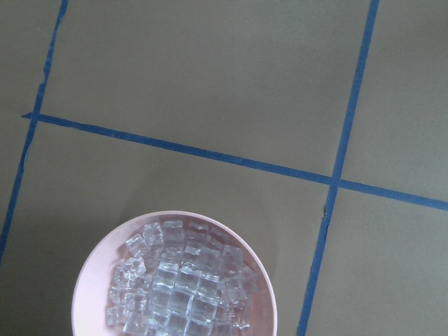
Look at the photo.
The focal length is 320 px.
<question>To pick up the ice near (180,301), how wide is it across? Reply in plain English.</question>
<answer>The breadth of the ice near (180,301) is about 2.4 centimetres.</answer>
<question>how far away is the ice near (180,301) from the pink bowl near (89,304)
Reply in plain English.</question>
<answer>As the crow flies, the pink bowl near (89,304) to the ice near (180,301) is 9.7 centimetres.</answer>
